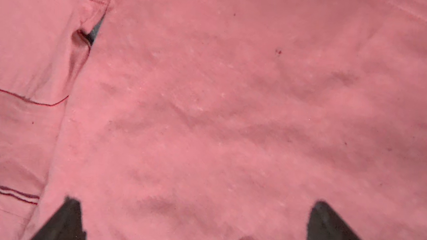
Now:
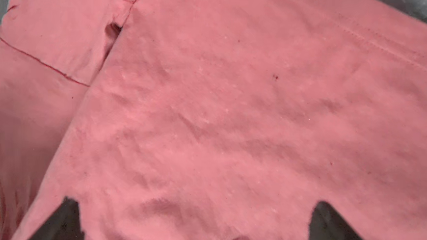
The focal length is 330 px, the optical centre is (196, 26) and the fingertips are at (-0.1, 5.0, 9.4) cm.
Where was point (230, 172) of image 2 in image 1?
[230, 163]
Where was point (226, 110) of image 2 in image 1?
[222, 94]
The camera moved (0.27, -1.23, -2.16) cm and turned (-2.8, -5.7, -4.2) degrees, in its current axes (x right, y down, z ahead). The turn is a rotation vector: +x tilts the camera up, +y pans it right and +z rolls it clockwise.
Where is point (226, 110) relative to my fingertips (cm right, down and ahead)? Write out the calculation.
Match in image 1: (222, 94)
Lens distortion: small, but non-square pixels can throw off triangulation
Depth by eye: about 23.2 cm
Right of the camera: about 2.1 cm
Down from the camera: about 5.5 cm
Offset = (right, down, depth) - fingertips = (2.1, 5.5, 23.2) - (-0.1, 5.0, 9.4) = (2.2, 0.5, 13.8) cm
Would the fingertips close on that exact spot? no
